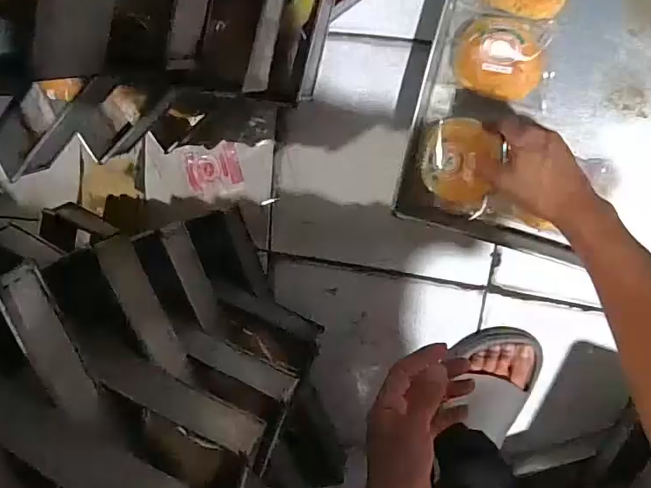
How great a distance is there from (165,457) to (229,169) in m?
0.40

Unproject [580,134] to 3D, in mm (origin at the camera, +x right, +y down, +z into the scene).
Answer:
(296, -142, 580)

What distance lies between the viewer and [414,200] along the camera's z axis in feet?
2.11

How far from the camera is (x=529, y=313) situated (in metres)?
0.67

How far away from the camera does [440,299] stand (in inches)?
27.34

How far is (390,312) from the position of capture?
720mm

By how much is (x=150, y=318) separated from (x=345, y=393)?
0.36 meters

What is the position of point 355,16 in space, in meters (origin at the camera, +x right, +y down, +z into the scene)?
(0.032, -0.346, 0.760)

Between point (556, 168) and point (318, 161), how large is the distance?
13.01 inches

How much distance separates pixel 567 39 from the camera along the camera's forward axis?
546 millimetres

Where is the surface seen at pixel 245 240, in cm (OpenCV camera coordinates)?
(-10.9, -0.7, 72.3)

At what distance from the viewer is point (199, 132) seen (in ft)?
2.33

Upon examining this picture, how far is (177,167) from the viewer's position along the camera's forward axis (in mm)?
742

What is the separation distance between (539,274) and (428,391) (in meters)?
0.33

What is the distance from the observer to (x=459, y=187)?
0.62 m

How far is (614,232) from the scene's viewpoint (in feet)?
1.24
